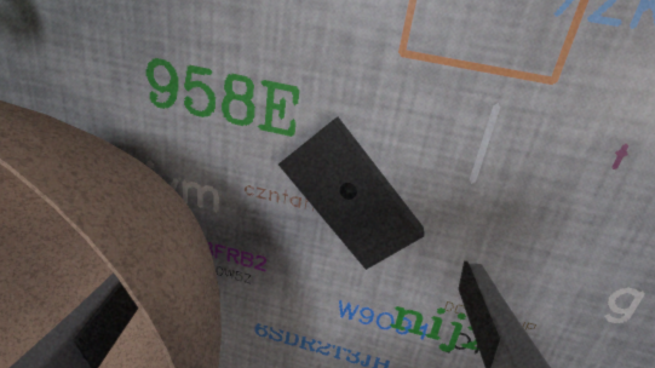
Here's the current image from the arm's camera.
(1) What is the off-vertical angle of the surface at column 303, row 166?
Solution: 90°
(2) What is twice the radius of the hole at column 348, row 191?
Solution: 0.008 metres
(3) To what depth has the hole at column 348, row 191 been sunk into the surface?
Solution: 0.008 metres
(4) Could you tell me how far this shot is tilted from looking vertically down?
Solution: 25°
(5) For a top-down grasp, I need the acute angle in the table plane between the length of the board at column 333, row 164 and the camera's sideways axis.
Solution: 50°
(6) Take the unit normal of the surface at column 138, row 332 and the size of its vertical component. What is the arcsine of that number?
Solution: 42°
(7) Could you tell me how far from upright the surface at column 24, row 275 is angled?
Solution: 40°
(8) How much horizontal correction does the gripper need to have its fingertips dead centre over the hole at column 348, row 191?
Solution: 0.010 metres
